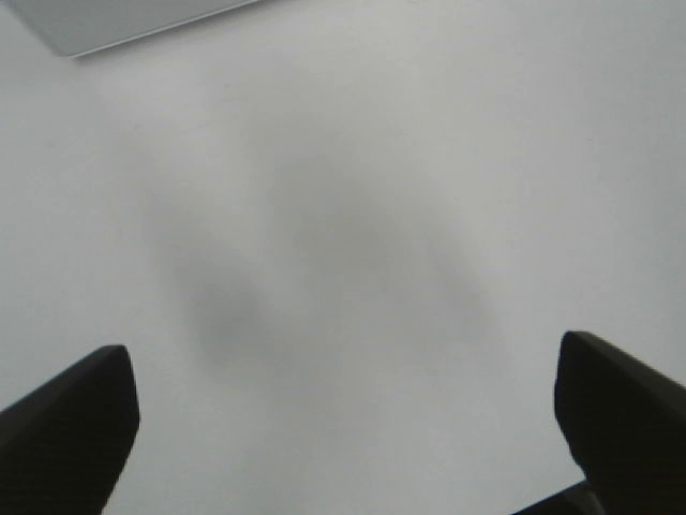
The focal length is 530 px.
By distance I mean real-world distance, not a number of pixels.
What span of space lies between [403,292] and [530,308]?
79 mm

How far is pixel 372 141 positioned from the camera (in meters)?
0.323

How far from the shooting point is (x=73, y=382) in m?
0.098

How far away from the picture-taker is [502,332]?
1.050 feet

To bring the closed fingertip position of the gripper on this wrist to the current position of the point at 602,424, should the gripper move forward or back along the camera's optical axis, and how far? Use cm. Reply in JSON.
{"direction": "back", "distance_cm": 1.8}

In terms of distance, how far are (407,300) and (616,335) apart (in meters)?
0.132

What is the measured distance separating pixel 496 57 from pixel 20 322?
31.9cm

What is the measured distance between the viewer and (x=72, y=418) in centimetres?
9.5

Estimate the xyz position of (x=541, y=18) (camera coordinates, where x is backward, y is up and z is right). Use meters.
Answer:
(-0.344, 0.139, 0.129)

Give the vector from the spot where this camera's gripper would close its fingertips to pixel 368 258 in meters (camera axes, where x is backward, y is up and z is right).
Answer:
(-0.194, 0.018, 0.016)

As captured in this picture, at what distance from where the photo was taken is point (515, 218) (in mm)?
329

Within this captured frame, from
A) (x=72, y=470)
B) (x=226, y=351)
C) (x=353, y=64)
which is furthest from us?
(x=353, y=64)

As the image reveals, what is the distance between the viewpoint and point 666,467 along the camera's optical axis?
85 millimetres

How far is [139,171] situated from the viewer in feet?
1.001

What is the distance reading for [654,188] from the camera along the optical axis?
342 mm

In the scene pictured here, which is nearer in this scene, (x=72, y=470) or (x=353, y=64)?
(x=72, y=470)

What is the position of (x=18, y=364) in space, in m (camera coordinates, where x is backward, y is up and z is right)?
(-0.287, -0.070, -0.173)

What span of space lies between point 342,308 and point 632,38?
0.855ft

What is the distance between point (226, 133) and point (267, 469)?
192mm

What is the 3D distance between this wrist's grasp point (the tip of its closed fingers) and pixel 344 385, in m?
0.193

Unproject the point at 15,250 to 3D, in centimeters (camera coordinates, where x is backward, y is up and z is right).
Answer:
(-29.3, -0.9, -17.9)

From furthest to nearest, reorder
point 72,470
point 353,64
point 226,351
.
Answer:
point 353,64 > point 226,351 > point 72,470

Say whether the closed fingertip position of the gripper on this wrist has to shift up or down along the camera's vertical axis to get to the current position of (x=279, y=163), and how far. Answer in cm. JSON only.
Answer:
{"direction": "up", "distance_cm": 7.4}

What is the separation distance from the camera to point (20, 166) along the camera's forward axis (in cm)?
29.8

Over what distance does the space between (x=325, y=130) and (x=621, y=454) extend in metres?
0.253

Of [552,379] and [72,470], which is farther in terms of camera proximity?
[552,379]

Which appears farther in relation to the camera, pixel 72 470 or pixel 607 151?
pixel 607 151
